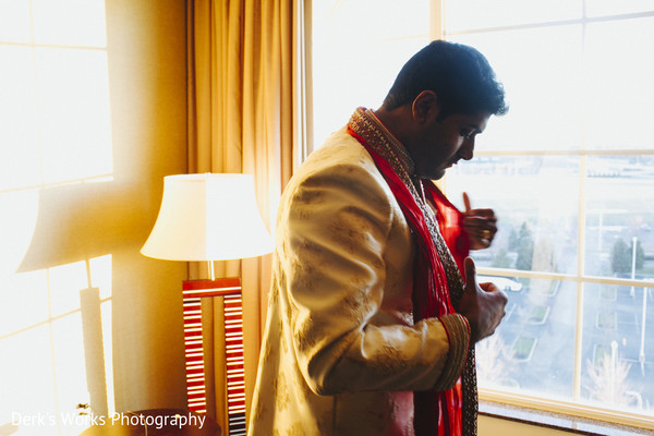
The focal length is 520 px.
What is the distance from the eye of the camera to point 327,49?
8.65 feet

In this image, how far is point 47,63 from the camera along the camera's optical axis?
6.33 feet

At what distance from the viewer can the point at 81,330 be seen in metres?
2.12

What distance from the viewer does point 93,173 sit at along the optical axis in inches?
84.4

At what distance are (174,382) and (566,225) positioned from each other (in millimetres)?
2025

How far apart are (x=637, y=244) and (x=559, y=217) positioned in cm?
31

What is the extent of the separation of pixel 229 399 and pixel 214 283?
0.48 metres

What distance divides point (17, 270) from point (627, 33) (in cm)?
248

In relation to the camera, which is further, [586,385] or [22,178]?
[586,385]

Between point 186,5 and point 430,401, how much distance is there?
2277 mm

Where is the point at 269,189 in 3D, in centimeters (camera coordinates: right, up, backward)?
(-27, 13, -244)

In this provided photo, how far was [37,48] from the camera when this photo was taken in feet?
6.18

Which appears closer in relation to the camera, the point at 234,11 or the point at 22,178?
the point at 22,178

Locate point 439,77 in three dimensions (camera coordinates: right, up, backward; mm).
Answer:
(227, 282, -1051)

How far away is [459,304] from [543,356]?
1.48 meters

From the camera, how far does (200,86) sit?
101 inches

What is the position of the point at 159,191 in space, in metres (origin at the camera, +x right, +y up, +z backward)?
(-0.81, 0.13, -2.52)

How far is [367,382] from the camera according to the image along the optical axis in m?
0.85

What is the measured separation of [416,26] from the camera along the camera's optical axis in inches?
96.2

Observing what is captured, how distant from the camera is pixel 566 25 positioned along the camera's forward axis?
219 cm
